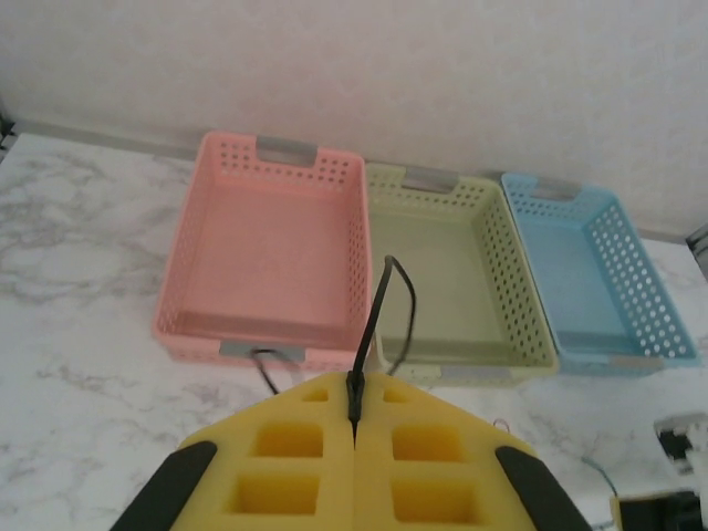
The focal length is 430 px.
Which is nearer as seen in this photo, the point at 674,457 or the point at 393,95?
the point at 674,457

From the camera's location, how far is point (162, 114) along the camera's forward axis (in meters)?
0.601

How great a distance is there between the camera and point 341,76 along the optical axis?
54.8 centimetres

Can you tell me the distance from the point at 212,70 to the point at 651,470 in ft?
2.417

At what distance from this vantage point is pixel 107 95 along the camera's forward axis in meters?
0.577

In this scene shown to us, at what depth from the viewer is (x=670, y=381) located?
0.606 m

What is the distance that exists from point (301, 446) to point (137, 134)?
0.664m

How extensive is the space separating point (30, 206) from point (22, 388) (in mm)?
233

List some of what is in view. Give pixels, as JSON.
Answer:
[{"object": "black cable", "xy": [378, 298]}]

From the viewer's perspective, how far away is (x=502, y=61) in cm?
52.8

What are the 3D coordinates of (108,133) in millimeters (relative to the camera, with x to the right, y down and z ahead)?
(-350, -189, 616)

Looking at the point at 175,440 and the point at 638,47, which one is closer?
the point at 175,440

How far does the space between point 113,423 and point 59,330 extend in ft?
0.395

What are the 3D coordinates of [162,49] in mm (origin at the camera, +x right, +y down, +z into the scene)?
(-232, -263, 522)

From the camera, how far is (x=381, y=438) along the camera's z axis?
0.067 meters

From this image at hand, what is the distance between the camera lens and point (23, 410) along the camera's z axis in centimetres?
40.5

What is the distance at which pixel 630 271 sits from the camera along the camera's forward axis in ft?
2.089
